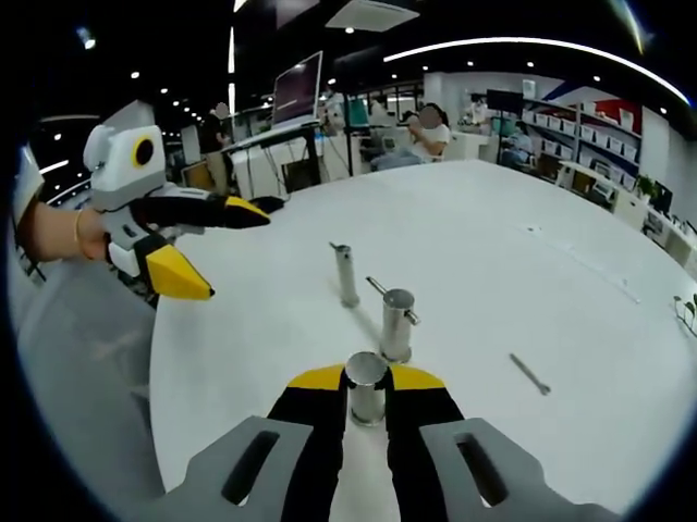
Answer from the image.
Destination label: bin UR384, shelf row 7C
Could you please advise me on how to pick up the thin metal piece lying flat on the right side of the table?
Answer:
Pinch it gently across its narrow middle and lift it straight up.
am i right that the spot at pixel x=401, y=183 is further from camera than the spot at pixel x=327, y=246
(Y/N)
Answer:
Y
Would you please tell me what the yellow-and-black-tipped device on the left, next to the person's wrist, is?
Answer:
A hand-held gripper
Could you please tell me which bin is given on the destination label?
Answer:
Bin UR384
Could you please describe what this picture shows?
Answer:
A gripper with yellow-tipped black fingers holds a metal cylinder over a white table with other metal parts on it, while a second gripper reaches in from the left and people sit in an office behind.
